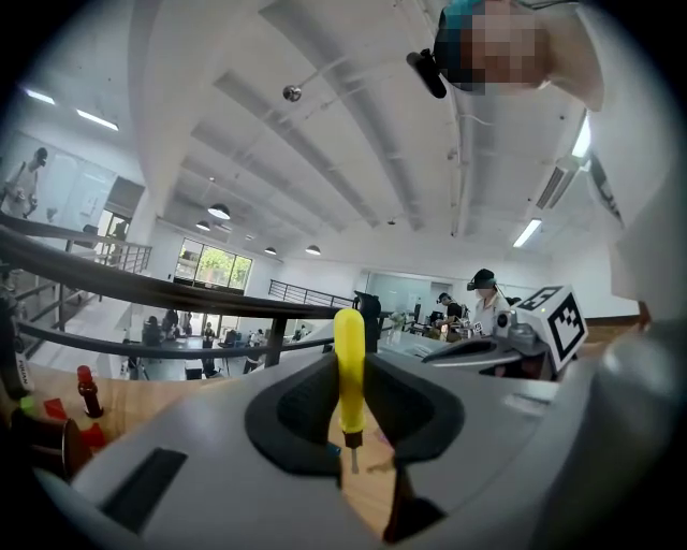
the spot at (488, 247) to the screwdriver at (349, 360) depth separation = 361 cm.
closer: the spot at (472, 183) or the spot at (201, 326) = The spot at (472, 183).
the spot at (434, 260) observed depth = 446 cm.
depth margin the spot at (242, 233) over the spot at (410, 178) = 287 cm.
